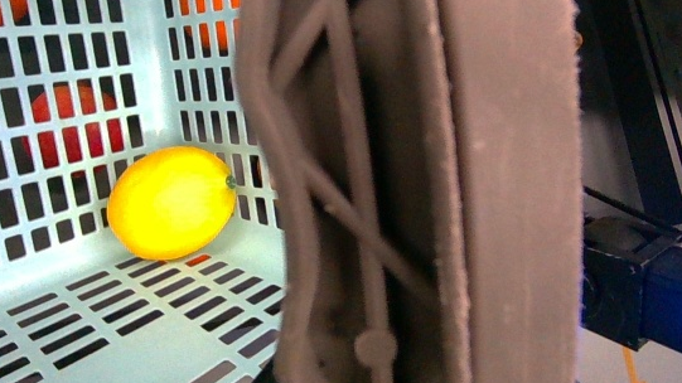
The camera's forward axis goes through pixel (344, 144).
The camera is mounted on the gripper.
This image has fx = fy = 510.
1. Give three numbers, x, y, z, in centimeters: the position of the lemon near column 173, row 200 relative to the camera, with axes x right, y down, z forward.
(-10.0, 3.3, 29.2)
